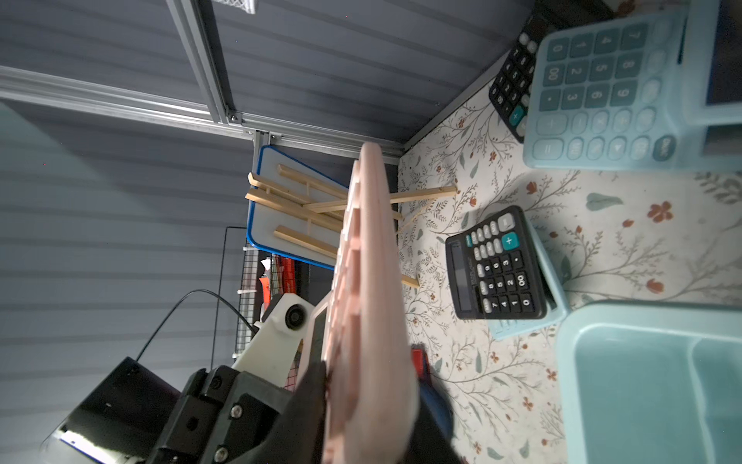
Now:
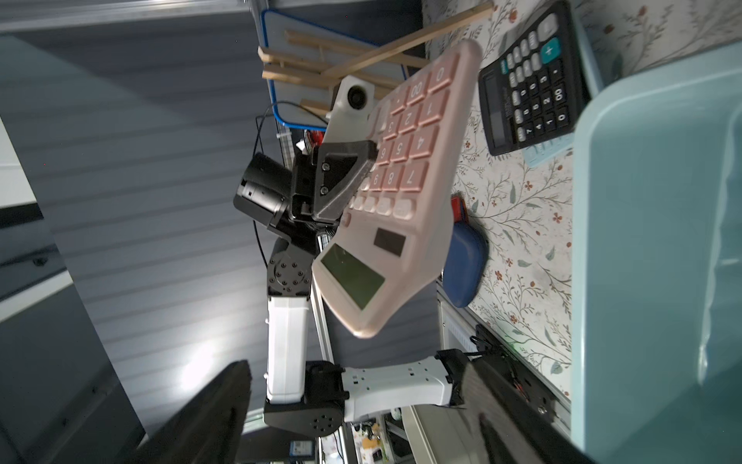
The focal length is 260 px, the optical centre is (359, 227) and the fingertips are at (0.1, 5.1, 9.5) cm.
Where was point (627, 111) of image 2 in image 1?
[608, 335]
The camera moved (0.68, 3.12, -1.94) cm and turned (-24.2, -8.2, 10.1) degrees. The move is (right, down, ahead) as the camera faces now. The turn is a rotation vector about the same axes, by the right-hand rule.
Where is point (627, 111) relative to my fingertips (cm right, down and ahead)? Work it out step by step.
Same point in image 1: (608, 335)
Lens distortion: small, but non-square pixels can throw off triangulation
Depth ≈ 14.6 cm
Right of the camera ≈ 15.1 cm
Down from the camera ≈ -6.1 cm
Offset = (right, down, depth) − fingertips = (15.1, -6.1, 14.6) − (0.1, 5.1, 9.5) = (15.0, -11.2, 5.1) cm
Between the fingers? no
